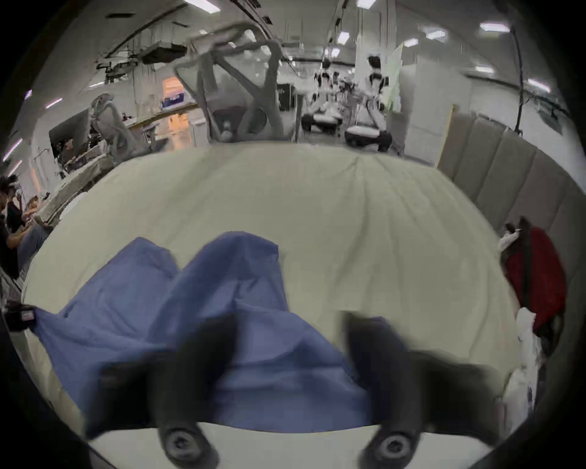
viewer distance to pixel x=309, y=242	0.277 m.
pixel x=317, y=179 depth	0.436 m.
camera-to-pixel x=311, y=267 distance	0.242 m.
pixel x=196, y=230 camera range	0.292 m.
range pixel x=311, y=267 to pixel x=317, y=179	0.273 m.
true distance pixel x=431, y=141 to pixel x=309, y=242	3.030 m.
